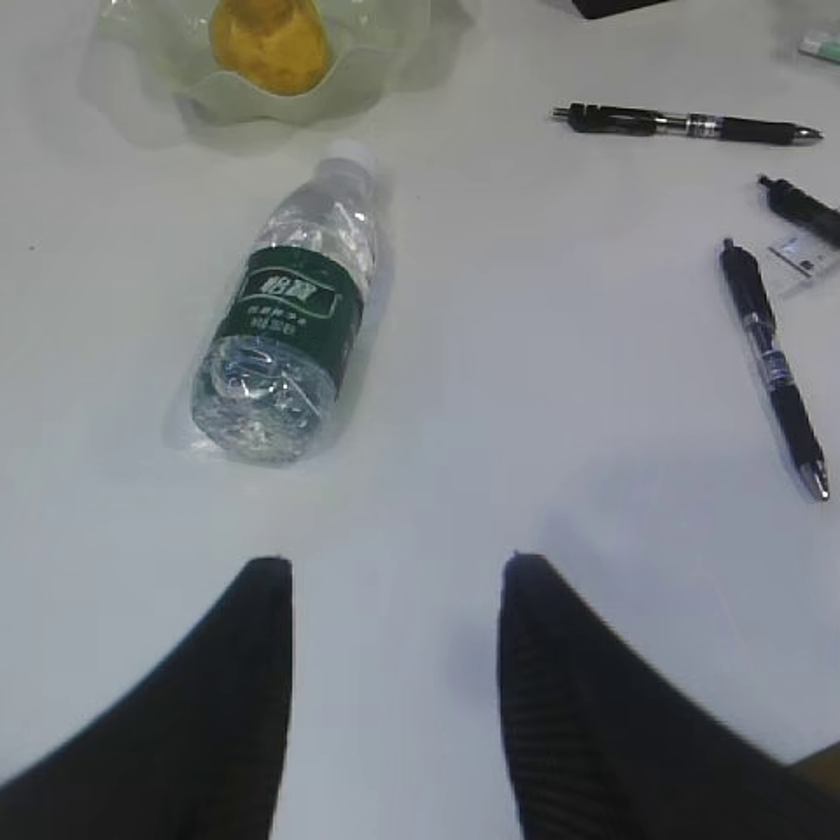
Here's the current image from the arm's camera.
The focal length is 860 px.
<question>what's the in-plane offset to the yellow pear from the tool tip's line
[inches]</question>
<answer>left: 2.6 inches, up: 3.2 inches</answer>
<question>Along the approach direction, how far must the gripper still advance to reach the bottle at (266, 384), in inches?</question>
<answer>9.3 inches</answer>
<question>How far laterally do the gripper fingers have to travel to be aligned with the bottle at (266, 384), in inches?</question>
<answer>left: 2.0 inches</answer>
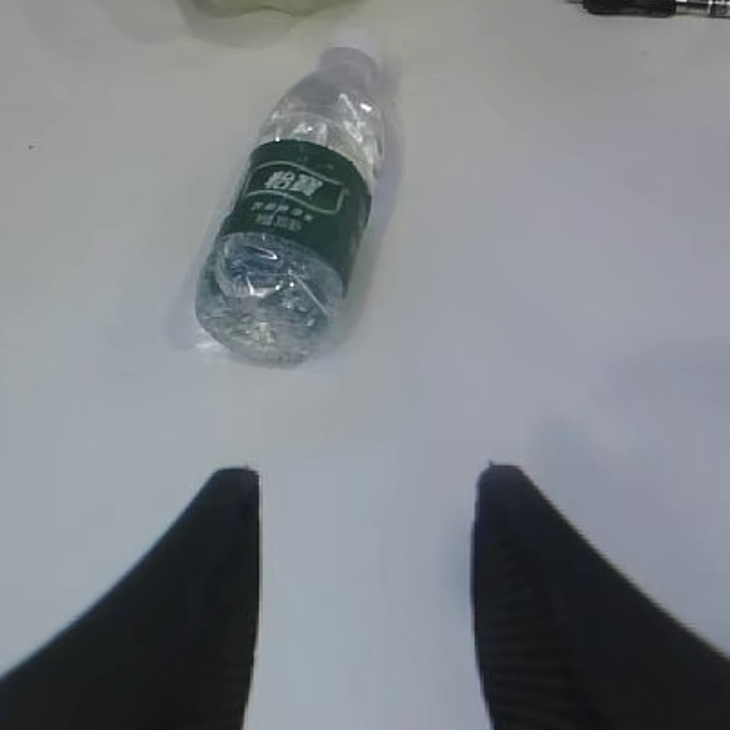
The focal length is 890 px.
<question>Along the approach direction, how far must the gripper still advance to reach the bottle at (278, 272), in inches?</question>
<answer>9.5 inches</answer>
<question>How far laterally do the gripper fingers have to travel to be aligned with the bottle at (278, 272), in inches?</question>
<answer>left: 1.3 inches</answer>
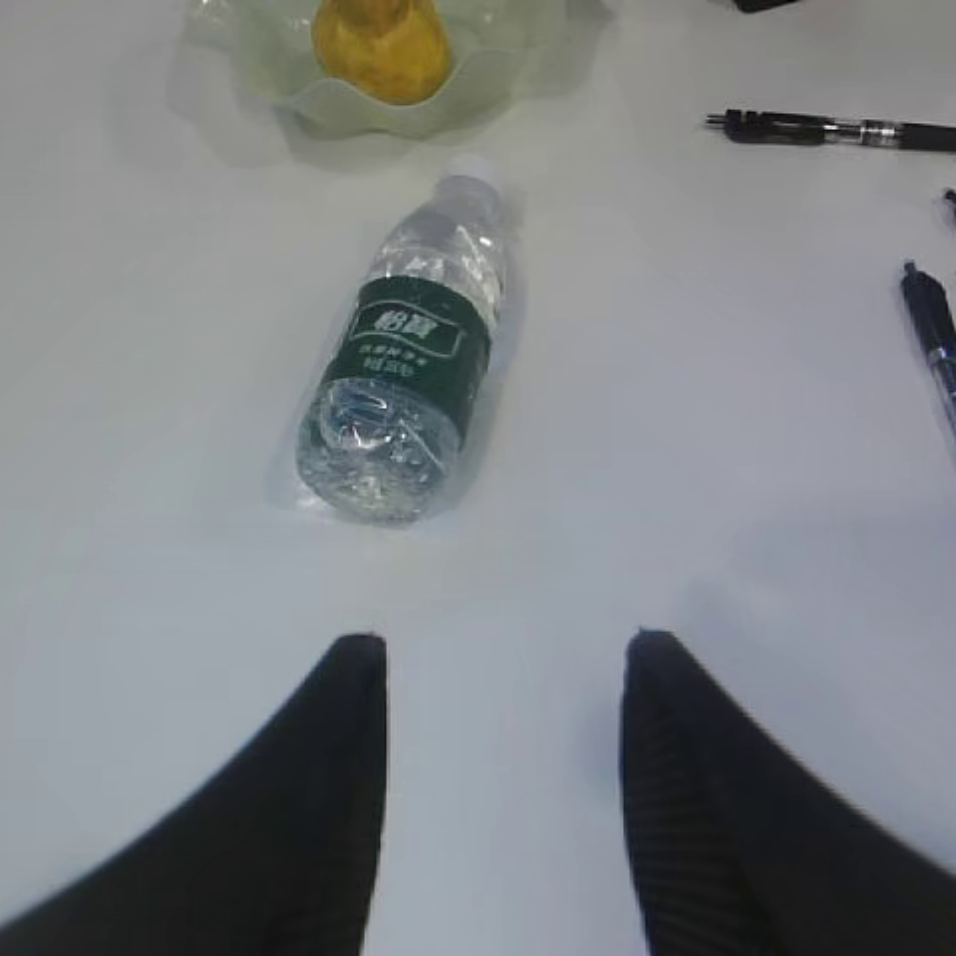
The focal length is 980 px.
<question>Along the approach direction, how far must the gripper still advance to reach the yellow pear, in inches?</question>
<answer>17.1 inches</answer>
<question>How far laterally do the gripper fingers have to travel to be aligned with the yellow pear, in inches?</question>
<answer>left: 2.3 inches</answer>
